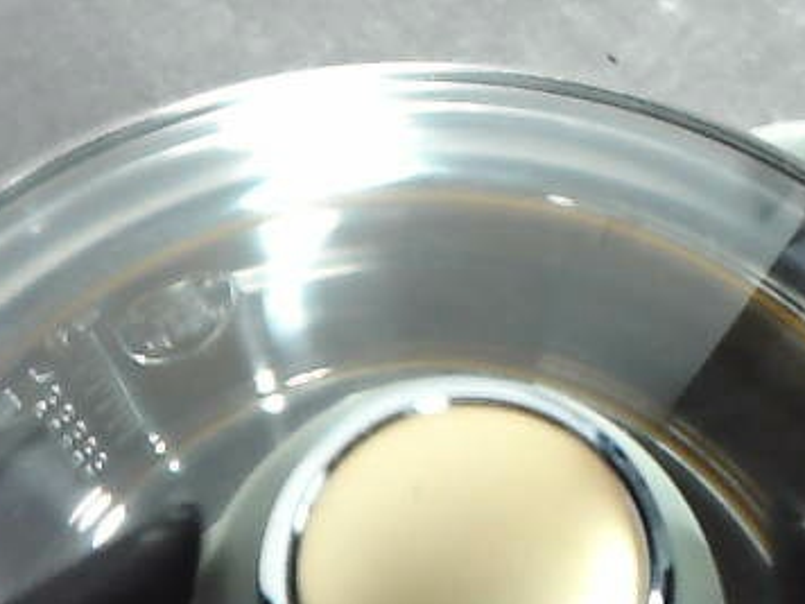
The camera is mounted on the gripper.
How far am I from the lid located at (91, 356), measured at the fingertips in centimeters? roughly 10.9 cm
